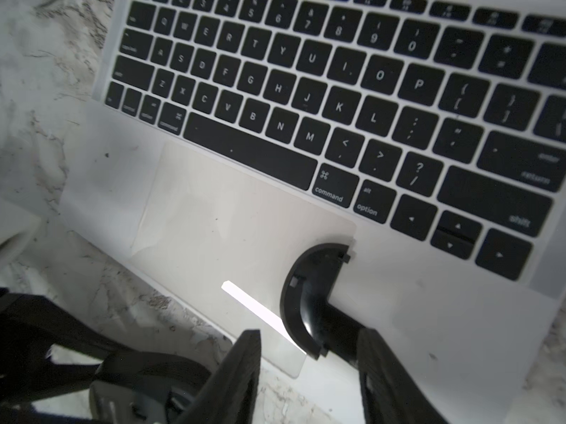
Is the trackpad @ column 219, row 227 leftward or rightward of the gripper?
Left.

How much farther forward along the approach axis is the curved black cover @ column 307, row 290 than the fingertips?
3.2 centimetres.

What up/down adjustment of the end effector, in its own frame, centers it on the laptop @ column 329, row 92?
8.4 centimetres up.

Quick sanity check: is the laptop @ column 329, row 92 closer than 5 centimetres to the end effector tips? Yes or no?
No.

